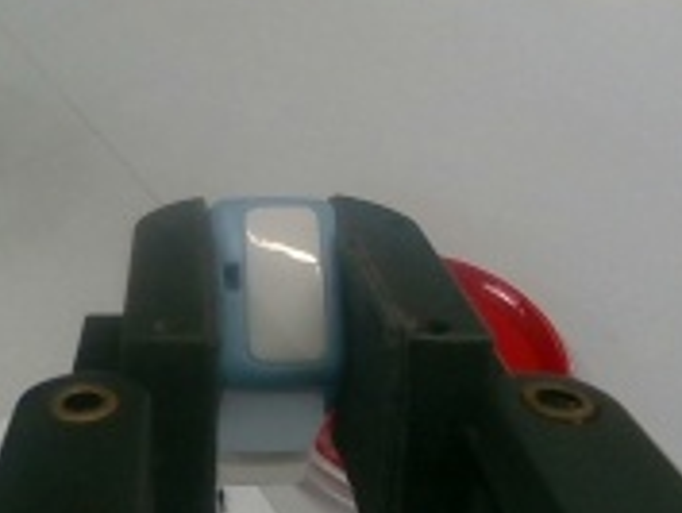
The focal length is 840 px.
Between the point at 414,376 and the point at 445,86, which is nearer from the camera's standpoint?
the point at 414,376

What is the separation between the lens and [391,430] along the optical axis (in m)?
0.078

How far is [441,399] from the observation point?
77mm

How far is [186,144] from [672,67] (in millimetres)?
194

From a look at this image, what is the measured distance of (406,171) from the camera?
0.302 m

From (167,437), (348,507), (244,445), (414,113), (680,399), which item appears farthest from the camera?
(414,113)

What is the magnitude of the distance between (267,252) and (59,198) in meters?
0.212

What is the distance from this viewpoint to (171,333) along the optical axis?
74mm

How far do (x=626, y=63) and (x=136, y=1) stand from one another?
0.211 meters

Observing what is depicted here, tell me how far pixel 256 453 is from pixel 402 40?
11.23 inches

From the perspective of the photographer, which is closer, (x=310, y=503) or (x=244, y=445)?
(x=244, y=445)

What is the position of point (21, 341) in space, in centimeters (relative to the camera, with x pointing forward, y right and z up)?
(24.0, -9.5, -2.6)

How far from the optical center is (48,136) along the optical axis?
0.306m

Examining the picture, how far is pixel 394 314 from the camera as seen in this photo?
3.09 inches

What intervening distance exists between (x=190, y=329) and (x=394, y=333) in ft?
0.060

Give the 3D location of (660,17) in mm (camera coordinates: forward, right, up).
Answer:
(378, 133, 102)

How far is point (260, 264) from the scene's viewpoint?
9.2 cm

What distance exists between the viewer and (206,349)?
74 mm

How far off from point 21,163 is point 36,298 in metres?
0.068

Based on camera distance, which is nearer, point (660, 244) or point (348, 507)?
point (348, 507)

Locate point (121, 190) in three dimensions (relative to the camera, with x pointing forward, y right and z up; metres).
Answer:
(0.287, -0.077, 0.023)

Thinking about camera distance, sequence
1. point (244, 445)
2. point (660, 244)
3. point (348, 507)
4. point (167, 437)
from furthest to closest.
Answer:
point (660, 244)
point (348, 507)
point (244, 445)
point (167, 437)

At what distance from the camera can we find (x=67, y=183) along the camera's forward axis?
289 mm
